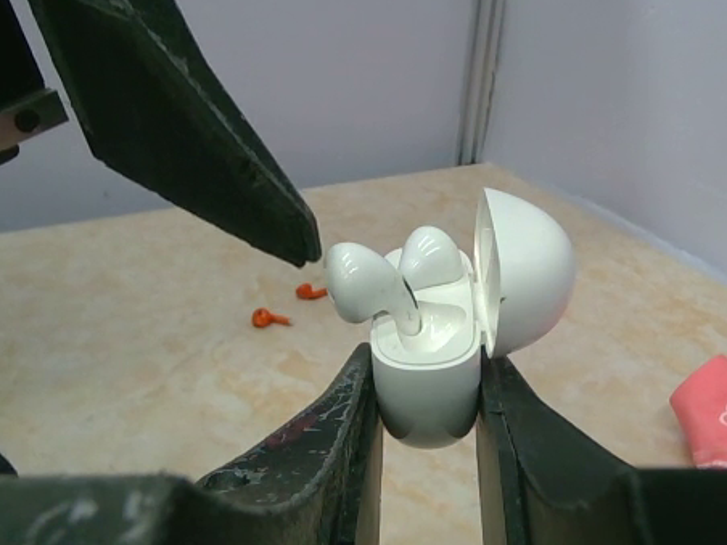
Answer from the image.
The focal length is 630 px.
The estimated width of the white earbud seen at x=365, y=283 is 17 millimetres.
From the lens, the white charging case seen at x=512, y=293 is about 108 millimetres away.
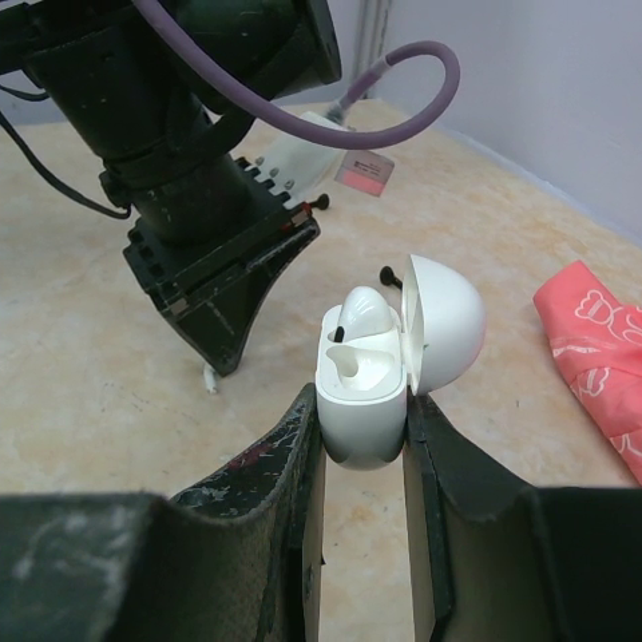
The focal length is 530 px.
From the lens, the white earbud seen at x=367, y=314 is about 131 millimetres away.
